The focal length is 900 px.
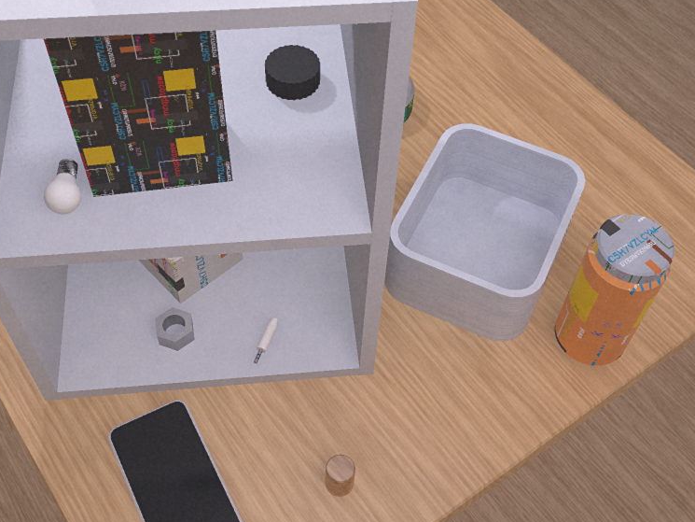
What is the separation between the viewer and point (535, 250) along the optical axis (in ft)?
2.97

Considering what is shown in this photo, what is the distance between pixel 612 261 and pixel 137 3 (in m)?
0.43

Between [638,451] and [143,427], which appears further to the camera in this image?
[638,451]

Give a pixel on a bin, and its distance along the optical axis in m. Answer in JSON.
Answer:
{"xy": [481, 231], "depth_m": 0.918}

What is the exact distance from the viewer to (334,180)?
0.67 m

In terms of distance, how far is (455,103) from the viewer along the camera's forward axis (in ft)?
3.36

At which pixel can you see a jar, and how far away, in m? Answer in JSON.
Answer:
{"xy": [614, 289], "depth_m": 0.730}

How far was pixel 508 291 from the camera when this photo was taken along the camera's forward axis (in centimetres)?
78.6

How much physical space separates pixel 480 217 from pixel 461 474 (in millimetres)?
280

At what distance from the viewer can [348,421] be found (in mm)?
796

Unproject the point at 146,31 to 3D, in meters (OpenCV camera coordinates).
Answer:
(-0.106, -0.121, 0.472)

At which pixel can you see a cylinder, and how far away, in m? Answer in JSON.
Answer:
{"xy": [340, 475], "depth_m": 0.732}

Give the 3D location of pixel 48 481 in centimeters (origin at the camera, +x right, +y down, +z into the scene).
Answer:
(-25.2, 18.6, 75.7)

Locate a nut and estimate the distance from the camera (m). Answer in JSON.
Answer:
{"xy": [173, 319], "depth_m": 0.824}

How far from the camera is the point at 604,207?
3.097ft

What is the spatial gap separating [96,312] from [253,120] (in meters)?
0.26

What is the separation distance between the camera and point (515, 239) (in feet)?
3.00

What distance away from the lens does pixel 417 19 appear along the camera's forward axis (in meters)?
1.10

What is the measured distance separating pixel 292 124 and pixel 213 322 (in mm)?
227

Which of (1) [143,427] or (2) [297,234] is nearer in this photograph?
(2) [297,234]

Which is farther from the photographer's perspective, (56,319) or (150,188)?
(56,319)
